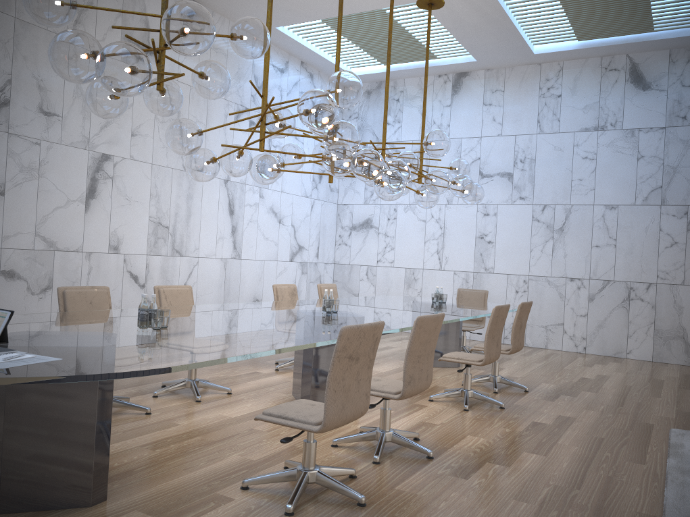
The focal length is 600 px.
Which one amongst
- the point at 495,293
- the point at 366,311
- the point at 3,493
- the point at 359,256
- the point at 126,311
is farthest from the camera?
the point at 359,256

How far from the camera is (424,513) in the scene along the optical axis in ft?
10.5

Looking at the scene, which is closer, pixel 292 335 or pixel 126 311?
pixel 292 335

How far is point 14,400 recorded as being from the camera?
2931 mm

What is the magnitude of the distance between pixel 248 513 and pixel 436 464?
1.44 m

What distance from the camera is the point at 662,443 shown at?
484 centimetres

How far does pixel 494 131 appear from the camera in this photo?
430 inches

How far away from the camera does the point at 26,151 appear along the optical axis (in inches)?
262

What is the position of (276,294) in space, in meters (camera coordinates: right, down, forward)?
(-0.82, 0.44, 7.21)

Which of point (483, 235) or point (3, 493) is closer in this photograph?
point (3, 493)

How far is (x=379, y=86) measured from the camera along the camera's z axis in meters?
12.1

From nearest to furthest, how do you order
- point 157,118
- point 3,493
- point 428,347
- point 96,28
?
1. point 3,493
2. point 428,347
3. point 96,28
4. point 157,118

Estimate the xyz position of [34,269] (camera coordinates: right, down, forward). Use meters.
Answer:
(-3.52, 0.13, 6.81)

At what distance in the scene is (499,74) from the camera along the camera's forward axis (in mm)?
10922

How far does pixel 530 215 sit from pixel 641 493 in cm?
735

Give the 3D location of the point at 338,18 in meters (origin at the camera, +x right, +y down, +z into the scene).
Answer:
(-0.06, -2.24, 5.58)

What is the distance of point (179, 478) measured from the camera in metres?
3.51

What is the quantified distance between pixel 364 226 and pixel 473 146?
105 inches

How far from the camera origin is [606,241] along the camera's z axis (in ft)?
32.6

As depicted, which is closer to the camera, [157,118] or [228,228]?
[157,118]

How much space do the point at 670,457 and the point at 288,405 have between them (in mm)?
2963

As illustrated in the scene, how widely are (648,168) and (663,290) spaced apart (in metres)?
1.98

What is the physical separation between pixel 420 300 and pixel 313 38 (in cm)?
507
